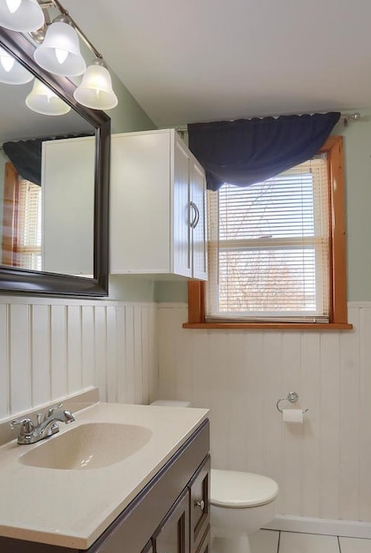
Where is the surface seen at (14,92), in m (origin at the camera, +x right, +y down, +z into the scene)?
(-0.53, -0.57, 1.37)

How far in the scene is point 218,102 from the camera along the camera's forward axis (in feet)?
7.87

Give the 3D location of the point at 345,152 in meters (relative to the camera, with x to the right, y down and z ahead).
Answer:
(0.94, -0.71, 2.43)

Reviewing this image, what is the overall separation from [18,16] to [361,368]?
220cm

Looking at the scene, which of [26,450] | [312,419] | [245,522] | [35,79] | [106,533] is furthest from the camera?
[312,419]

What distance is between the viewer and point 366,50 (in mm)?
1903

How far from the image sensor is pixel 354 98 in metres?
2.31

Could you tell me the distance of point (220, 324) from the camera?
2.47 m

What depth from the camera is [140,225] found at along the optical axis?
1874mm

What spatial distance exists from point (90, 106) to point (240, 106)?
1.09 meters

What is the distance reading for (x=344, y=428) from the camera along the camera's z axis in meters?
2.26

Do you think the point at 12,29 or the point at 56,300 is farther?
the point at 56,300

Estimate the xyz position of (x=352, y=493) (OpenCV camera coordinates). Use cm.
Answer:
(97, 126, 222)

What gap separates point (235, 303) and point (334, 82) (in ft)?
4.23

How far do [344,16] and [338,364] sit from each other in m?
1.66

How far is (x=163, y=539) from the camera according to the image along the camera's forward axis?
42.1 inches

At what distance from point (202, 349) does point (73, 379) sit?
105cm

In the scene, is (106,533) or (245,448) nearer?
(106,533)

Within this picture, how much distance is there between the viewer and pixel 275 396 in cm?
236

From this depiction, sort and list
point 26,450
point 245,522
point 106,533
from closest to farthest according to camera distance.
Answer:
point 106,533 → point 26,450 → point 245,522

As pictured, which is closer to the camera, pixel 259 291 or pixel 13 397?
pixel 13 397

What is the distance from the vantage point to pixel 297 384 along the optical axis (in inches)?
92.1

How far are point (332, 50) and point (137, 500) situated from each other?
1.98 m
